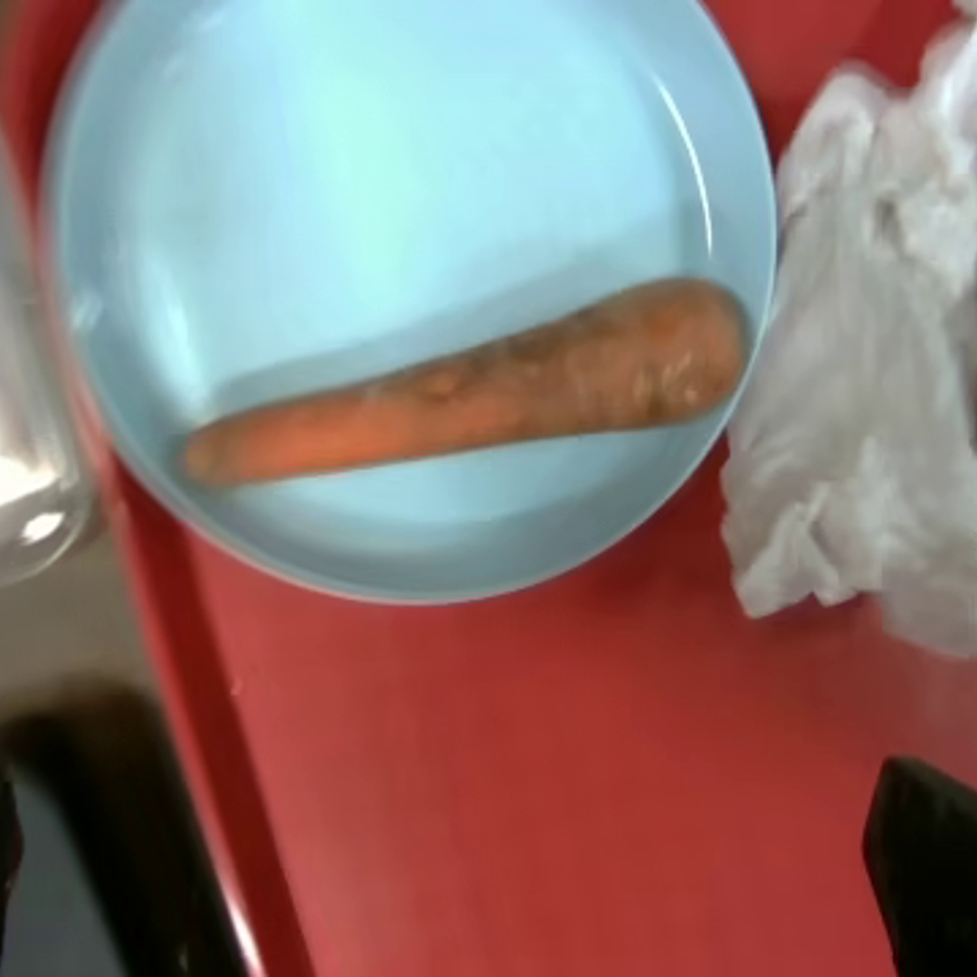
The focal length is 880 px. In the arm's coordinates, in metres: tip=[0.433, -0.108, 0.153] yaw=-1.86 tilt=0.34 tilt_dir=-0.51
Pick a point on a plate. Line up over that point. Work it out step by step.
Plate: at (367, 177)
Where the gripper would land: (402, 545)
Gap right in the image ≈ -0.010 m
Gap up in the image ≈ 0.100 m
Image right, in the arm's axes = (cos(yaw), sin(yaw)) = (cos(-1.86), sin(-1.86)) = (-0.285, -0.958)
Image up, in the arm's axes = (-sin(yaw), cos(yaw)) = (0.958, -0.285)
Move = gap right × image right + gap up × image up = -0.010 × (-0.285, -0.958) + 0.100 × (0.958, -0.285) = (0.099, -0.019) m
Goal = tip + move = (0.433, -0.108) + (0.099, -0.019) = (0.532, -0.127) m
Distance to move = √(0.099² + (-0.019)²) = 0.101 m
Already lined up (within 0.02 m)? 0.101 ≥ 0.02, so no
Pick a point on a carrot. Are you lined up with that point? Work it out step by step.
Carrot: at (630, 365)
Where the gripper would land: (402, 545)
Gap right in the image ≈ 0.055 m
Gap up in the image ≈ 0.051 m
Image right, in the arm's axes = (cos(yaw), sin(yaw)) = (cos(-1.86), sin(-1.86)) = (-0.285, -0.958)
Image up, in the arm's axes = (-sin(yaw), cos(yaw)) = (0.958, -0.285)
Move = gap right × image right + gap up × image up = 0.055 × (-0.285, -0.958) + 0.051 × (0.958, -0.285) = (0.033, -0.067) m
Goal = tip + move = (0.433, -0.108) + (0.033, -0.067) = (0.466, -0.175) m
Distance to move = √(0.033² + (-0.067)²) = 0.075 m
Lined up (within 0.02 m)? 0.075 ≥ 0.02, so no
